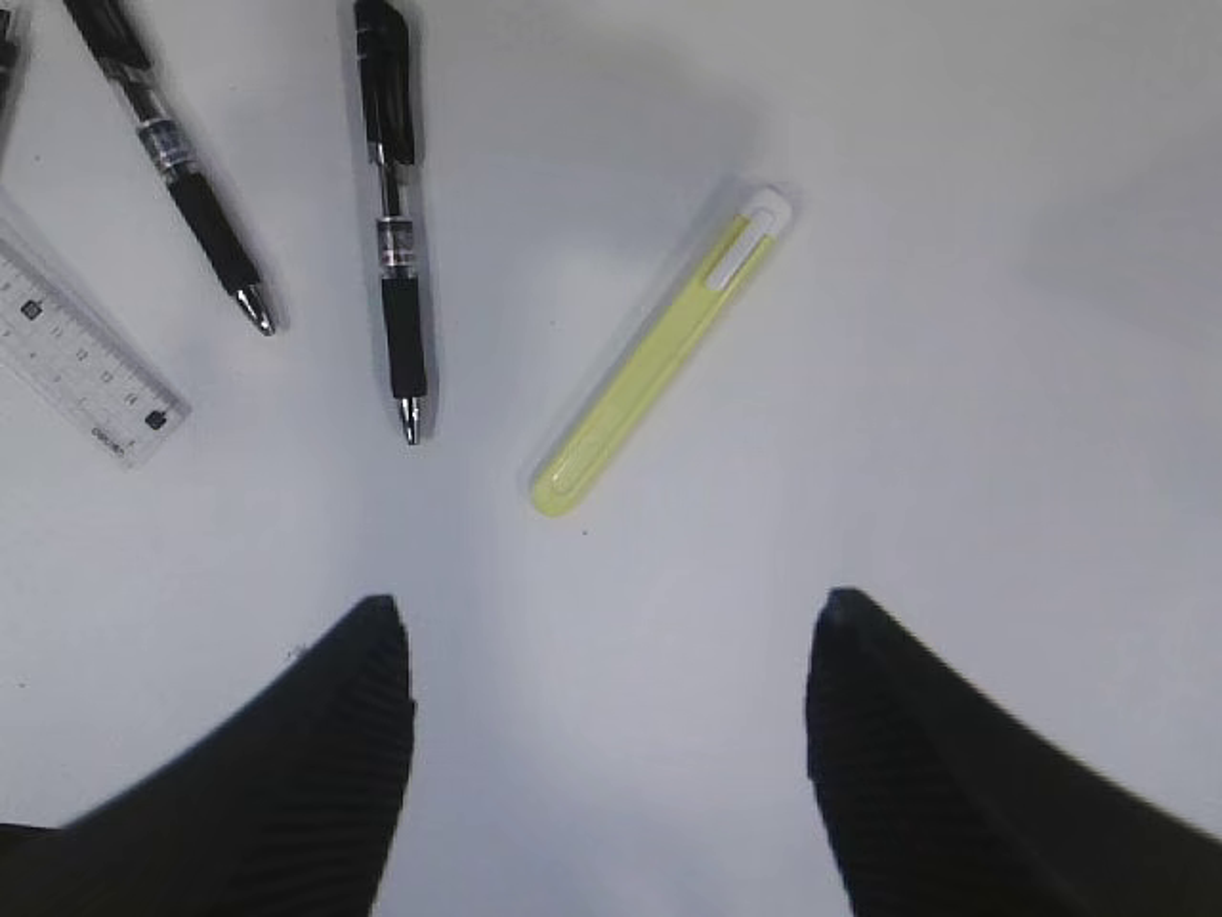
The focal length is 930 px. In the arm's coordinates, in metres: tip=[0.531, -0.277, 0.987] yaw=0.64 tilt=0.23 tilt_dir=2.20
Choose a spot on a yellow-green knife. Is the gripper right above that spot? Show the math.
Yellow-green knife: pixel (661, 354)
Going straight down, the gripper lands at: (594, 382)
Error right in the picture ≈ 0.021 m
Error up in the picture ≈ 0.010 m
Picture right, in the arm's axes = (cos(yaw), sin(yaw)) = (cos(0.64), sin(0.64)) = (0.802, 0.597)
Picture up, in the arm's axes = (-sin(yaw), cos(yaw)) = (-0.597, 0.802)
Move = error right · picture right + error up · picture up = 0.021 · (0.802, 0.597) + 0.010 · (-0.597, 0.802) = (0.011, 0.021) m
New position = tip + move = (0.531, -0.277) + (0.011, 0.021) = (0.542, -0.256) m
Distance to move = √(0.011² + 0.021²) = 0.024 m
Lined up (within 0.02 m)? 0.024 ≥ 0.02, so no
